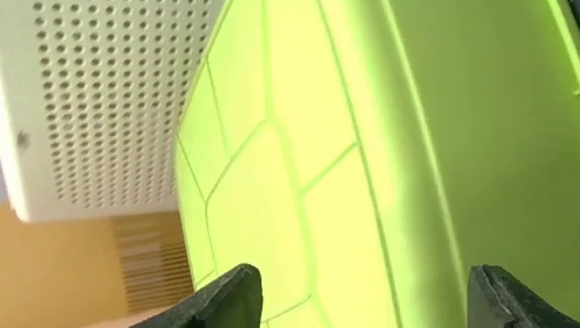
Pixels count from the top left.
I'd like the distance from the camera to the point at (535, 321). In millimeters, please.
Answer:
93mm
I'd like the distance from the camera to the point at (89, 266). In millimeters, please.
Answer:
709mm
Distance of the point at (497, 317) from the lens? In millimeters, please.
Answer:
103mm
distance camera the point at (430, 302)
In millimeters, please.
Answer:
173mm
